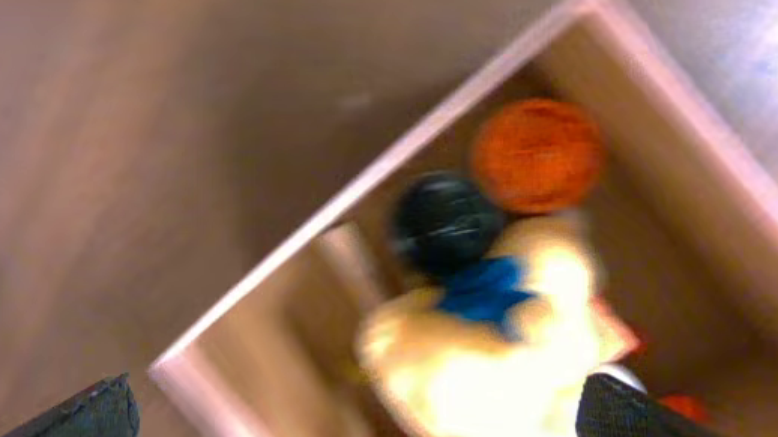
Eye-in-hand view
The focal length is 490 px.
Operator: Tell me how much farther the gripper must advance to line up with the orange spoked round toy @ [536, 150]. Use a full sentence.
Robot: The gripper's remaining advance to be level with the orange spoked round toy @ [536, 150] is 15 cm.
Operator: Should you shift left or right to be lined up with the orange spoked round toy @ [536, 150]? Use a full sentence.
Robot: To center on the orange spoked round toy @ [536, 150], the arm must translate right.
